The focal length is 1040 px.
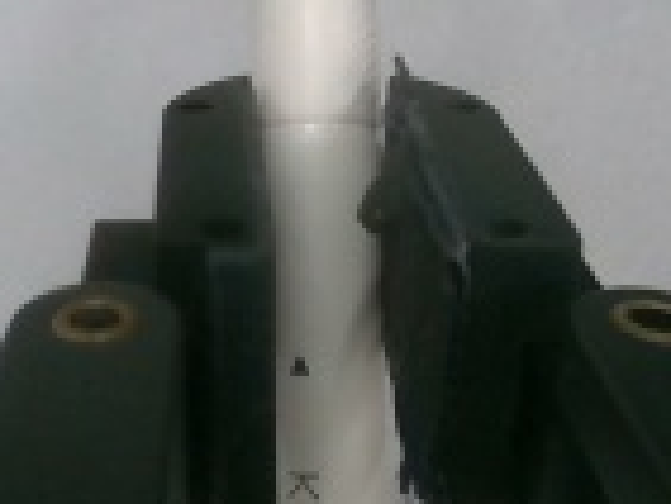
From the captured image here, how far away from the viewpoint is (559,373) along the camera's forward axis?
82mm

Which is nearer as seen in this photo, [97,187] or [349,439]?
[349,439]

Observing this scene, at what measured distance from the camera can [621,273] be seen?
0.625 ft

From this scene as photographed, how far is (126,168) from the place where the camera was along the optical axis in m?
0.186

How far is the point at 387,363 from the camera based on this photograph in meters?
0.104

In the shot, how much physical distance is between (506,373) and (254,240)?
0.024 metres

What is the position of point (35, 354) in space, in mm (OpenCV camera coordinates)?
(-22, 7, 73)

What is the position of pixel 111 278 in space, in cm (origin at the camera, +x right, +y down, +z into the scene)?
(-2.0, 0.2, 9.3)

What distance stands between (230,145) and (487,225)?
0.088ft

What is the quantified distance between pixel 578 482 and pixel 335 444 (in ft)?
0.087

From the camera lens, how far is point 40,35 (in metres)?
0.194

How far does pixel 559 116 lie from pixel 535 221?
11.6 cm

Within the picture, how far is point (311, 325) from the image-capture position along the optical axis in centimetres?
10.1

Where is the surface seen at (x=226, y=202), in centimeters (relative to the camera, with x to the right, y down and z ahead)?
(-1.0, -0.4, 9.2)

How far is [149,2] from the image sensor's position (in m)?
0.199

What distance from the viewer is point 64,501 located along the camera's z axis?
0.198 feet

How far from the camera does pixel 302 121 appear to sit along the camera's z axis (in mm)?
102

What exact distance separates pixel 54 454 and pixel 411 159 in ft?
0.162

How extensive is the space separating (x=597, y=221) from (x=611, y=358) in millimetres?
121

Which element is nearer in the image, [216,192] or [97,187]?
[216,192]
